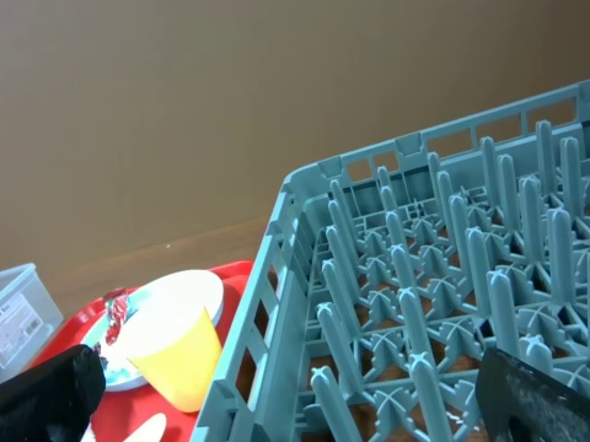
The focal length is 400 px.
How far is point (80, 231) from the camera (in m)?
0.740
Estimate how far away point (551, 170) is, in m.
0.405
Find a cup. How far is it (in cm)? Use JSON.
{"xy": [169, 344], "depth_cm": 29.9}
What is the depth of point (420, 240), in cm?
41.1
